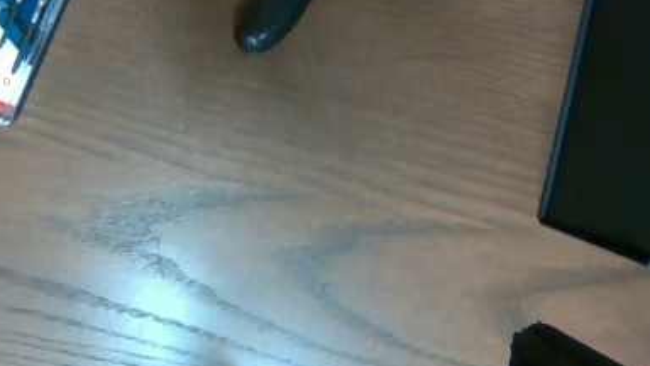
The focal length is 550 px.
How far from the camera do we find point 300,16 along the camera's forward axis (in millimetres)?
263

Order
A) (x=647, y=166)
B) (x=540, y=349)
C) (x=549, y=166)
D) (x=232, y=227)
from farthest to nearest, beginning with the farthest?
(x=549, y=166) → (x=232, y=227) → (x=647, y=166) → (x=540, y=349)

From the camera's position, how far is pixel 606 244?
268 mm

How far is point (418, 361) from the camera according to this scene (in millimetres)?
307

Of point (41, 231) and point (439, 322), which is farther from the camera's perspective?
point (439, 322)

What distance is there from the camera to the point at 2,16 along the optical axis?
0.245 m

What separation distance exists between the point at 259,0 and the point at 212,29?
2.9 centimetres

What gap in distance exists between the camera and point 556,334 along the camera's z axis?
9.3 centimetres

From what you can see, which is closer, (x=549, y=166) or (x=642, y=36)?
(x=642, y=36)

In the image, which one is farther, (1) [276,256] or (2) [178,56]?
(1) [276,256]

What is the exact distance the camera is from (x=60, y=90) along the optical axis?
0.849 ft

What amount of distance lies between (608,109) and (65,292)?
283mm

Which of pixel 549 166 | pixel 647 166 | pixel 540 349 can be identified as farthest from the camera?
pixel 549 166

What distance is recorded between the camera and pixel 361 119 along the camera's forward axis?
286 millimetres

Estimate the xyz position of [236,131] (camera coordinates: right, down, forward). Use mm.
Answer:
(-46, -26, 276)

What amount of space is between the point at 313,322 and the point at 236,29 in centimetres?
15.6

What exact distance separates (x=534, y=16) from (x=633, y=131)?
3.00 inches

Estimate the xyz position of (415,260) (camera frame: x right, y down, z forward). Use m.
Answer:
(0.046, 0.040, 0.300)

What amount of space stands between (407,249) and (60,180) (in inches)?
7.19

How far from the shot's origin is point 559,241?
0.311 meters

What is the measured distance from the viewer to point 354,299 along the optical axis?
0.297m

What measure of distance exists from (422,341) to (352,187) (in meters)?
0.091

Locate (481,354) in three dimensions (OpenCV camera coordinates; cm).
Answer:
(8.2, 9.1, 31.2)
